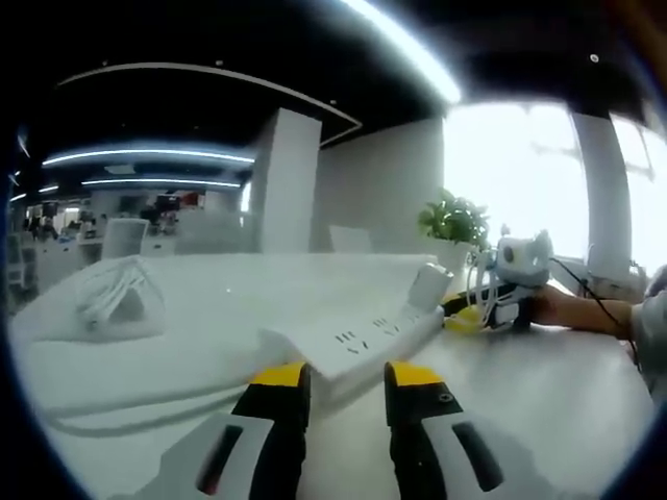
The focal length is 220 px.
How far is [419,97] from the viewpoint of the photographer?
2029 millimetres

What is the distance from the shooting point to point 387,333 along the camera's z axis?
0.18 m

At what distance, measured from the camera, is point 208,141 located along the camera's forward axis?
9.781 feet

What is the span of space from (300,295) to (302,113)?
316.1cm

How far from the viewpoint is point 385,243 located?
275.8 cm

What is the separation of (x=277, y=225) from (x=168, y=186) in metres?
2.79

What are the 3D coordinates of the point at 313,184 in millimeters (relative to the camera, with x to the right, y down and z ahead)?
(-395, -1002, 2802)

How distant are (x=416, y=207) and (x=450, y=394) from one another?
260.4 cm

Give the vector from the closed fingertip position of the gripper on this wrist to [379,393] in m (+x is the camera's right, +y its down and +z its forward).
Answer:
(0.028, 0.041, 0.006)

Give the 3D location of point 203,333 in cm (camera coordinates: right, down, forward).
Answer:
(-13.1, 6.9, 17.0)

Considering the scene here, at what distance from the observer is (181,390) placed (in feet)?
0.31

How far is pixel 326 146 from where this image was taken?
338.4 centimetres

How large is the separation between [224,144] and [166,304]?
13.432ft

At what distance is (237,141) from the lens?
3.20 metres

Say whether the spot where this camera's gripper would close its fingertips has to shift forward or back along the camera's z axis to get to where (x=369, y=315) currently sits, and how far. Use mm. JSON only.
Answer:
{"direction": "forward", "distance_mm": 77}

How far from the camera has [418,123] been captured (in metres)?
2.30

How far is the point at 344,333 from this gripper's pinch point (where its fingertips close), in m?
0.04

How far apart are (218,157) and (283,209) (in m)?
2.03

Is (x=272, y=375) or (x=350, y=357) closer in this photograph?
(x=272, y=375)

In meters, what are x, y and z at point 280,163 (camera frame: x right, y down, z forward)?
(-0.762, -1.195, 2.455)

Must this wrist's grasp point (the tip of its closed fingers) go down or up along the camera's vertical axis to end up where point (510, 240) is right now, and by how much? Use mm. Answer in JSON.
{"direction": "up", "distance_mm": 79}

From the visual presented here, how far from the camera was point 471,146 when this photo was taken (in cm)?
191.8

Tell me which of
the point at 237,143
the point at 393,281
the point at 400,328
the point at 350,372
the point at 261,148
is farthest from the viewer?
the point at 237,143

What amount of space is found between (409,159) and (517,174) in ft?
4.41

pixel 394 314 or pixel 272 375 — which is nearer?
pixel 272 375

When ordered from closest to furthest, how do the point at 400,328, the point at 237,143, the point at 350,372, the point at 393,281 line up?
the point at 350,372 < the point at 400,328 < the point at 393,281 < the point at 237,143

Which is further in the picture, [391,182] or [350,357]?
[391,182]
